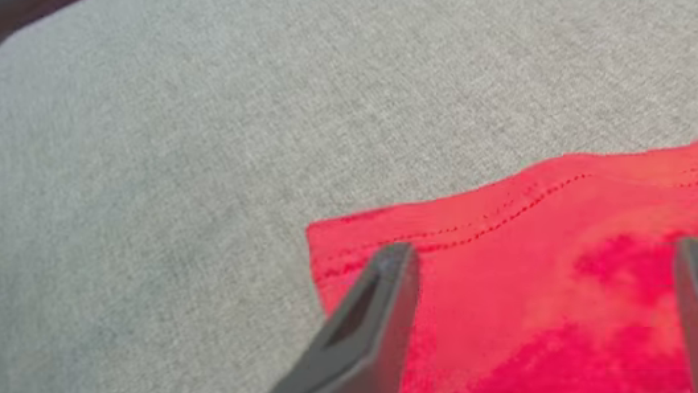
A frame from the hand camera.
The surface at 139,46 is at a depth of 345 millimetres.
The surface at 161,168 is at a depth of 273 millimetres.
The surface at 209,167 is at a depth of 260 millimetres.
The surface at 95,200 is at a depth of 278 millimetres.
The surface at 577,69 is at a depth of 222 millimetres.
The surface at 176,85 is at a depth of 308 millimetres.
